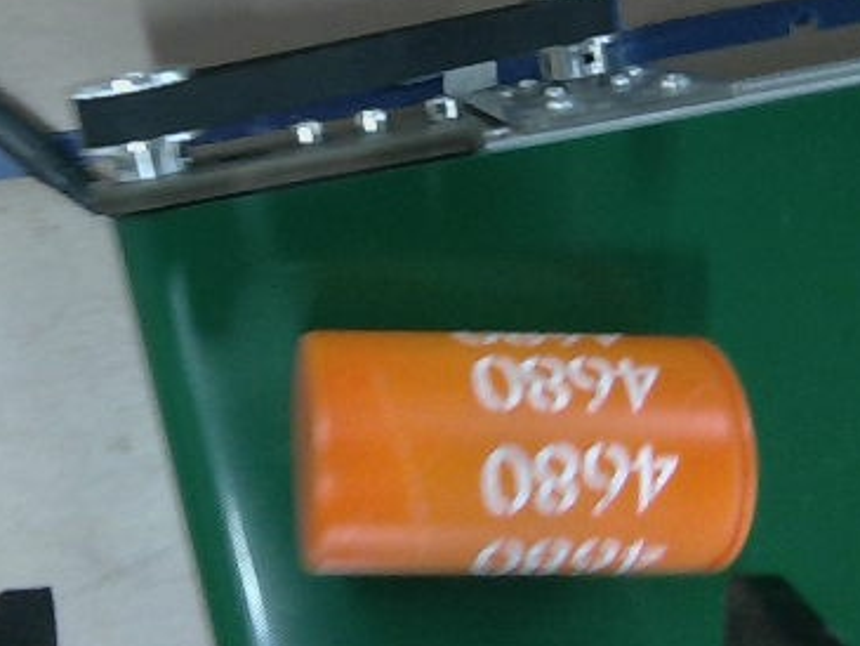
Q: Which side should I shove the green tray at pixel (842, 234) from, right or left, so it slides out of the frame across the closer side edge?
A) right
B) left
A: B) left
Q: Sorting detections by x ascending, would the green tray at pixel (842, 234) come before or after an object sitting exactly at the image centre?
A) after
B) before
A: A) after
